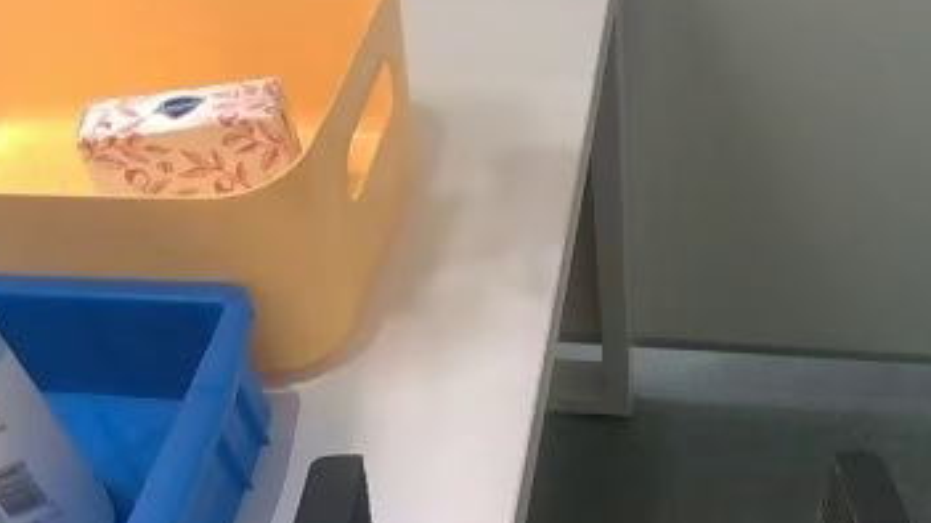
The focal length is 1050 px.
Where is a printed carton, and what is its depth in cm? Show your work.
Location: (186, 131)
Edges: (85, 158), (293, 130)
Size in pixels = √((293 − 85)² + (158 − 130)²) = 210 px
Actual size ≈ 8.8 cm
Distance from the camera = focal length × actual size / size in pixels = 1050 × 8.8 / 210 = 44.0 cm
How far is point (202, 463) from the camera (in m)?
0.359
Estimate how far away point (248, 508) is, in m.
0.424
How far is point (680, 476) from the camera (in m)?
1.258
